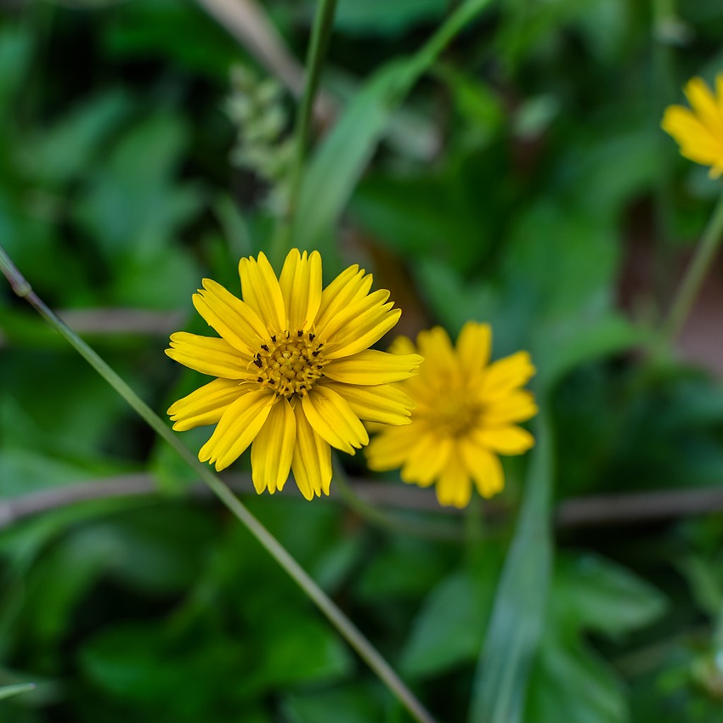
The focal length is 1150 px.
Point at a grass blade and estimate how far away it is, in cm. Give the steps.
Pixel: (518, 598)
Endpoints: (494, 722), (542, 407)
Apparent size = sqrt((542 - 494)^2 + (722 - 407)^2) = 319 px
Actual size: about 3.4 cm
Depth = focal length * actual size / apparent size = 1150 * 3.4 / 319 = 12.3 cm
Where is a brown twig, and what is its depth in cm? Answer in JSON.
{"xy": [386, 499], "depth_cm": 14.5}
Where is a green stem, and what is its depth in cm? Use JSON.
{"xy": [702, 261], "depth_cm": 12.2}
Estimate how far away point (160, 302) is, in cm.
16.1
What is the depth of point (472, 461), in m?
0.112
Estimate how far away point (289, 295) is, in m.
0.099
